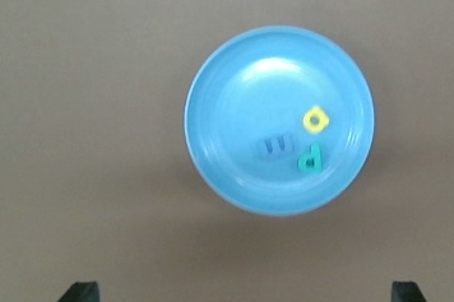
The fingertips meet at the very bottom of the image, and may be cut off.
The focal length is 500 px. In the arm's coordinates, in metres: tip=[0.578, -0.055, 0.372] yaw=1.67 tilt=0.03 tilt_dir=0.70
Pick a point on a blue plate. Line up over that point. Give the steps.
Blue plate: pixel (278, 116)
Spot straight below the gripper: (262, 125)
Offset right in the image: about 0.017 m
Offset up in the image: about 0.008 m
Image right, in the arm's axes = (cos(yaw), sin(yaw)) = (cos(1.67), sin(1.67)) = (-0.099, 0.995)
Image up, in the arm's axes = (-sin(yaw), cos(yaw)) = (-0.995, -0.099)
Move = offset right * image right + offset up * image up = 0.017 * (-0.099, 0.995) + 0.008 * (-0.995, -0.099) = (-0.010, 0.016) m
Goal = tip + move = (0.578, -0.055) + (-0.010, 0.016) = (0.568, -0.039) m
Distance to move = sqrt((-0.010)^2 + 0.016^2) = 0.019 m
Lined up to begin with (within 0.02 m)? 0.019 < 0.02, so yes
